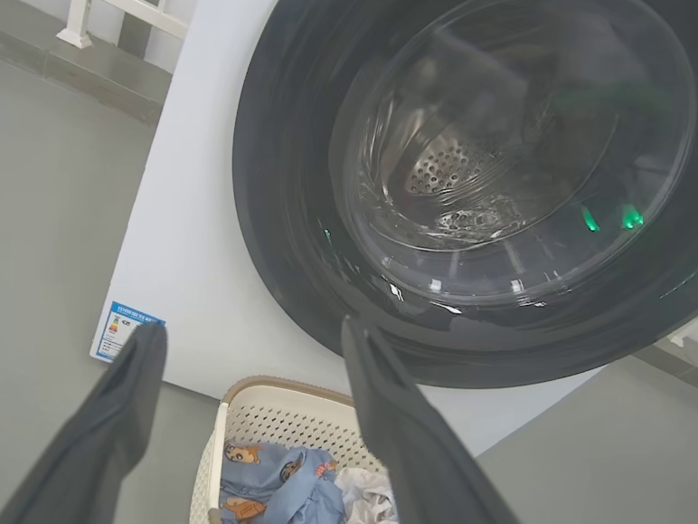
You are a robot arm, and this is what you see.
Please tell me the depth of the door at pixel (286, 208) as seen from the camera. approximately 38.3 cm
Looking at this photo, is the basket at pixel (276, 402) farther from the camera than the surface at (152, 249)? yep
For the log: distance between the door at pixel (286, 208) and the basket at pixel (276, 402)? approximately 27.5 cm
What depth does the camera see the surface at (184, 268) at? approximately 44.5 cm
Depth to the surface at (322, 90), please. approximately 33.9 cm
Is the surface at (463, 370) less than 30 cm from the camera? nope
